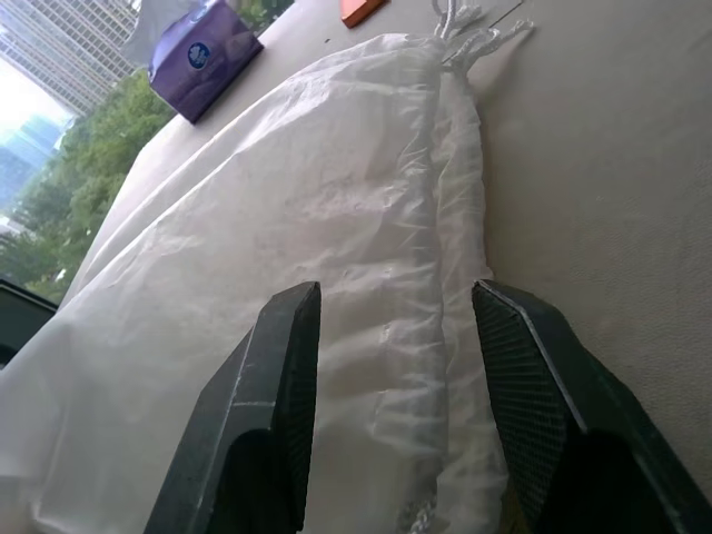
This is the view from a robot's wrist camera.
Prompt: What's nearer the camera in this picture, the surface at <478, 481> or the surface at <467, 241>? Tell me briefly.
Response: The surface at <478, 481> sits closer.

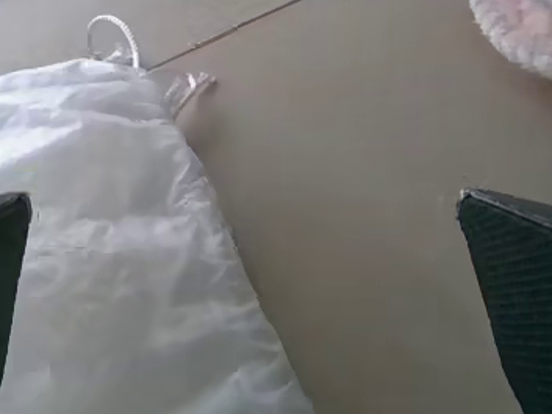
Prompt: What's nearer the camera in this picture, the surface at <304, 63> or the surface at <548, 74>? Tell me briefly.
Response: The surface at <548, 74> sits closer.

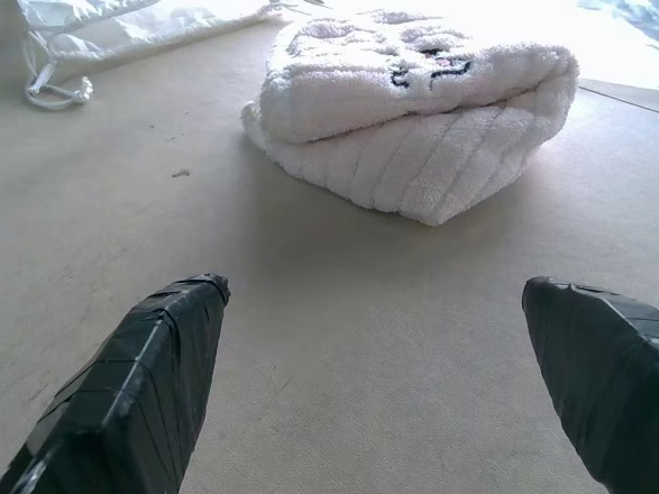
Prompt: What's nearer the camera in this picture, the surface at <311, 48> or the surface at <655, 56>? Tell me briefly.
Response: The surface at <311, 48> sits closer.

